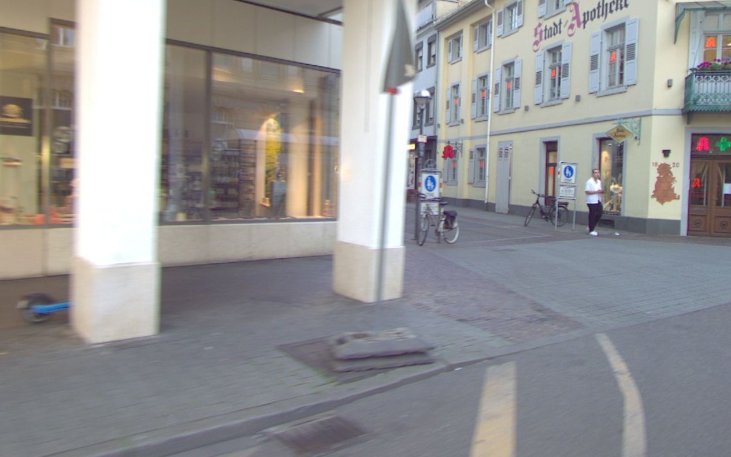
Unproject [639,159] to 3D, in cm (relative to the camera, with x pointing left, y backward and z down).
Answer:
(-874, -1790, -211)

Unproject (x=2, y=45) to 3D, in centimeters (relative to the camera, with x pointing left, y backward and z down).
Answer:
(490, -779, -238)

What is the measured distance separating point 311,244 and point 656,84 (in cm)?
1289

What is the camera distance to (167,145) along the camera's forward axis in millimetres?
14916

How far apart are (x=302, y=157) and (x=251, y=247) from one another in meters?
2.72

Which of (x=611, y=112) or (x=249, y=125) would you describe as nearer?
(x=249, y=125)

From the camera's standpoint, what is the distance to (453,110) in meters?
32.5

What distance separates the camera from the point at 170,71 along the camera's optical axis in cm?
927

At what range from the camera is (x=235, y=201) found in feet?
51.3

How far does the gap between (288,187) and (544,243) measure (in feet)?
20.9

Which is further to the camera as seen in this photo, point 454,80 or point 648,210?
point 454,80

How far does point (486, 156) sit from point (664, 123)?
11.6m

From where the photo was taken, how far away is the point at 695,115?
16.9 m

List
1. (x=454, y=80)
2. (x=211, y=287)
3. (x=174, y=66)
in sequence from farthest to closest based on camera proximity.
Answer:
(x=454, y=80), (x=174, y=66), (x=211, y=287)

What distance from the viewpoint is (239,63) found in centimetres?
1002

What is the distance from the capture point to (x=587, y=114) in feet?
66.7

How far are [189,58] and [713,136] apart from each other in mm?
19512

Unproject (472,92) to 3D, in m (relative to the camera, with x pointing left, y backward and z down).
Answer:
(-5.69, -29.86, -6.93)

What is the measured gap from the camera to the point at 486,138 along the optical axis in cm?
2851

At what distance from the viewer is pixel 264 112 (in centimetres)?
1482

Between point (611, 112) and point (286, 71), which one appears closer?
point (286, 71)

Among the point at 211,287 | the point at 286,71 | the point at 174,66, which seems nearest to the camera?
the point at 211,287

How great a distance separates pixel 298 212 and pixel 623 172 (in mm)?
13929
